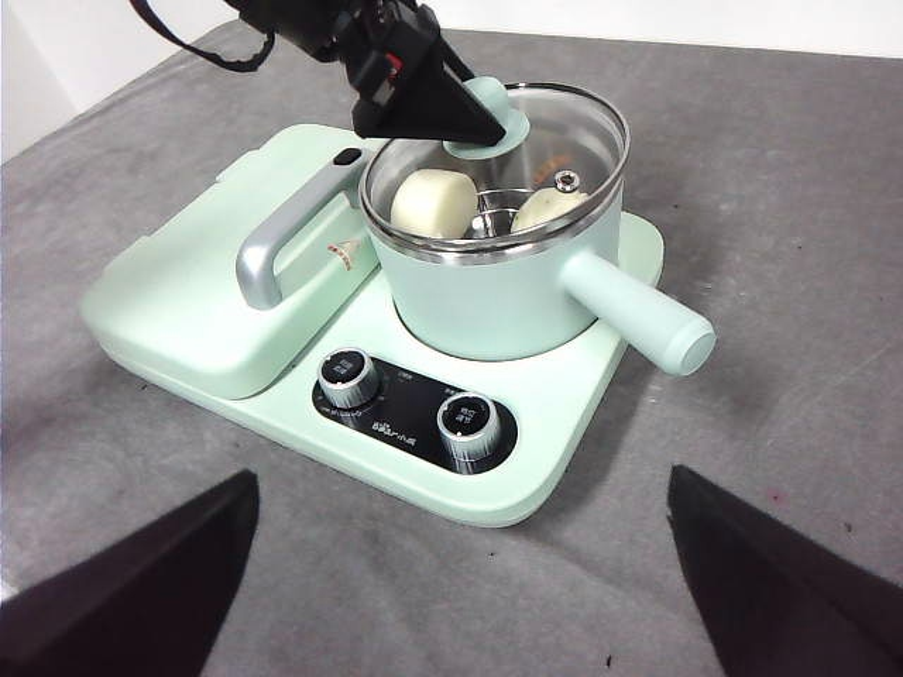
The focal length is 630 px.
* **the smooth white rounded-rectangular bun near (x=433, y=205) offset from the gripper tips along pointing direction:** 288 mm
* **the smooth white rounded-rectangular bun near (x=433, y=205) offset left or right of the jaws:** Left 18 mm
